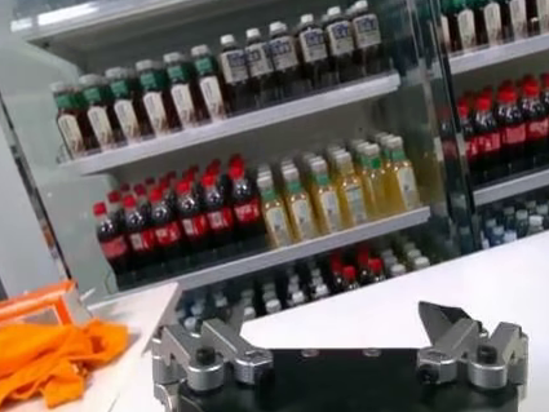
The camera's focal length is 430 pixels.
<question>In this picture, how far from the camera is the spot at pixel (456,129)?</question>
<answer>The camera is 985 millimetres from the spot at pixel (456,129).</answer>
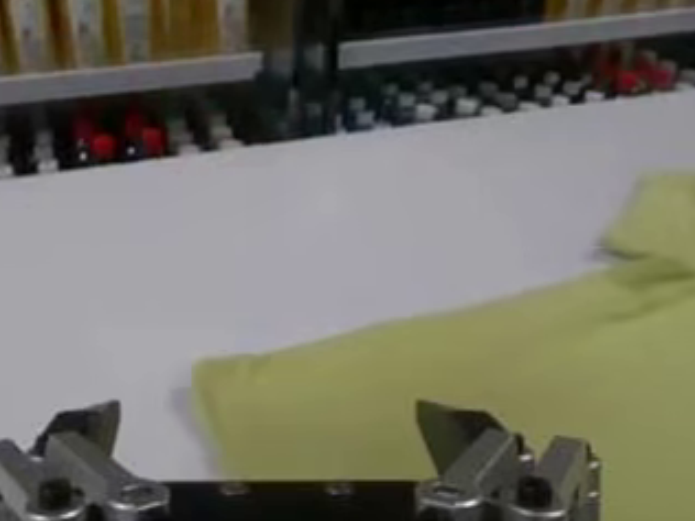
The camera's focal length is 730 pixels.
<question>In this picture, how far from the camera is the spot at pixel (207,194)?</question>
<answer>The camera is 519 millimetres from the spot at pixel (207,194).</answer>
